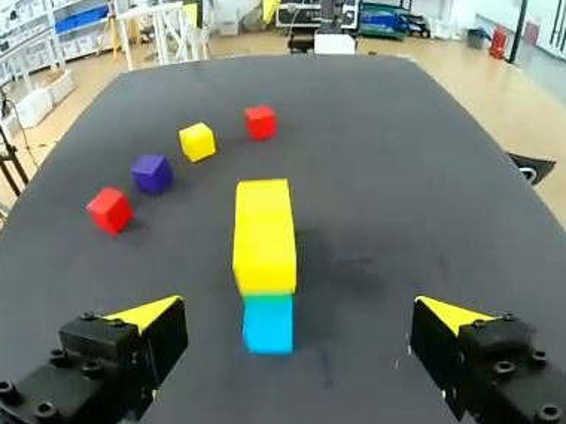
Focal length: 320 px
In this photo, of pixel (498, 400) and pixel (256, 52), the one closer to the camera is pixel (498, 400).
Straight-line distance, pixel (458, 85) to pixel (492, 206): 278.4 centimetres.
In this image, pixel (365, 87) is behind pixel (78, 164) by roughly 12.9 centimetres.
